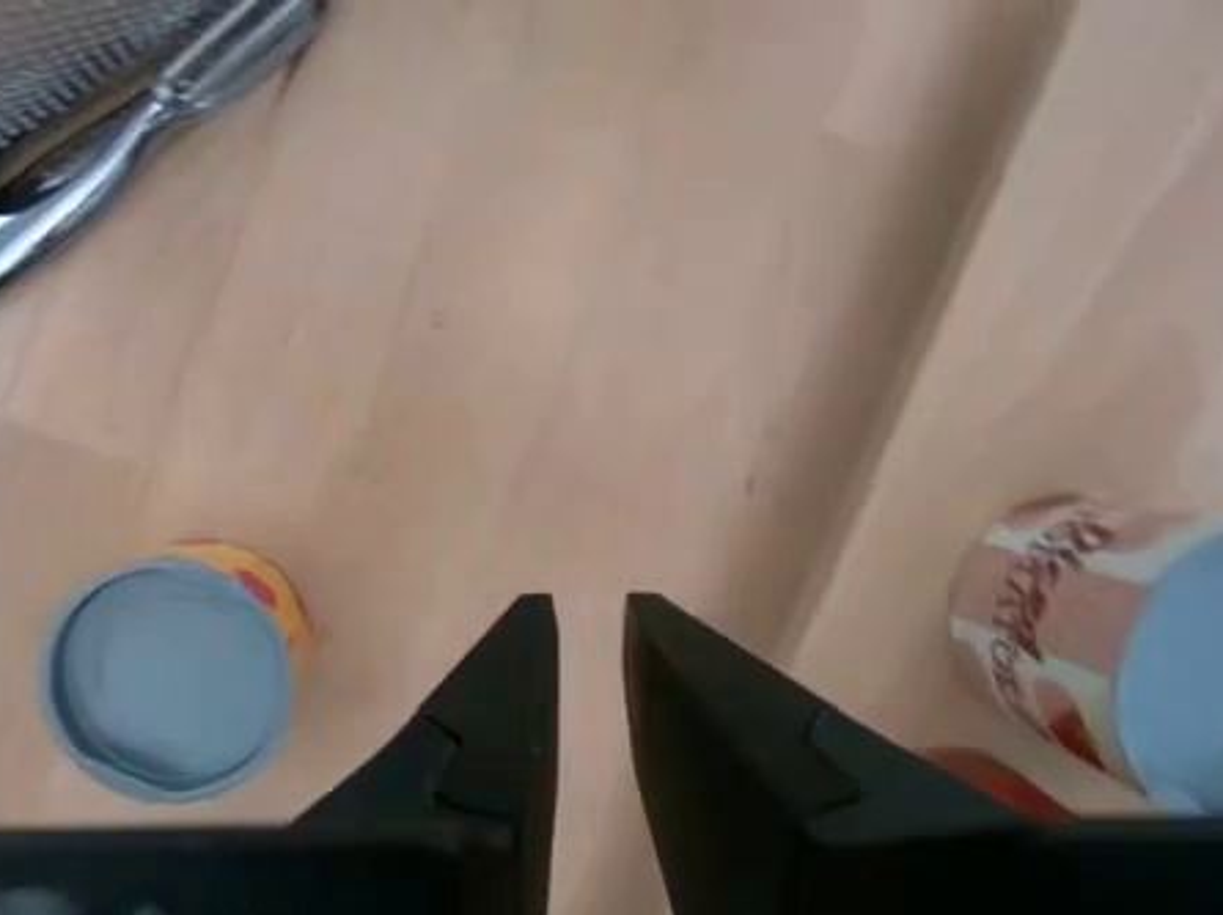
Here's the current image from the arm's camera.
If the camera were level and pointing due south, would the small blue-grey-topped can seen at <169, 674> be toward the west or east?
east
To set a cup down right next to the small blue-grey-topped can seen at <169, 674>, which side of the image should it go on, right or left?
left
